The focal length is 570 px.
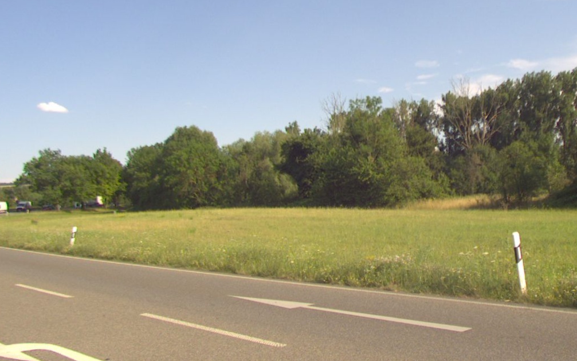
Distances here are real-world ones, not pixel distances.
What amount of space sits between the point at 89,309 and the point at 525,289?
6.86 meters

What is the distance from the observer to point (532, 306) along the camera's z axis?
7829mm

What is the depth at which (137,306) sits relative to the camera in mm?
9529

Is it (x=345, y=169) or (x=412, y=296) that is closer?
(x=412, y=296)

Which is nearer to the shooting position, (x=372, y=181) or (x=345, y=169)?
(x=372, y=181)

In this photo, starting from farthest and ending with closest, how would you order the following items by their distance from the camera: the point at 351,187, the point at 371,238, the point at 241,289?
the point at 351,187, the point at 371,238, the point at 241,289

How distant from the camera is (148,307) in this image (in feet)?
30.6

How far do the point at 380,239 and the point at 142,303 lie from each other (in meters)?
10.7

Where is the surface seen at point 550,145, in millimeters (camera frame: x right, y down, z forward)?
(29786, -3914, 61911)

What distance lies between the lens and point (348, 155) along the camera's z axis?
6812 centimetres

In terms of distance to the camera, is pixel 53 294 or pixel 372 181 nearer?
pixel 53 294

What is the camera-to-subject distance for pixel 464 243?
1641 cm

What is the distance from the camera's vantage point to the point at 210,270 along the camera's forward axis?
49.4 feet

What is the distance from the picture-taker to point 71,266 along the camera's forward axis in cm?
1810

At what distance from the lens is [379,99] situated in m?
66.7

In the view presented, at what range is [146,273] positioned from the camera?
50.6 ft

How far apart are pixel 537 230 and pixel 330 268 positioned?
1237 cm

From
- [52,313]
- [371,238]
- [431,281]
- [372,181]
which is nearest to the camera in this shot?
[52,313]

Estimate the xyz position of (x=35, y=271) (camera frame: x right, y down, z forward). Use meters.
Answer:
(-6.78, 2.45, 16.62)

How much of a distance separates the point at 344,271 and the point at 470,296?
10.7ft

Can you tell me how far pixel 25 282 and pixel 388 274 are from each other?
336 inches

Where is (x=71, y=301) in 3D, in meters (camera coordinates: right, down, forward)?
(-3.65, 2.03, 10.31)

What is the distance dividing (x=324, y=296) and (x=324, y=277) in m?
2.05
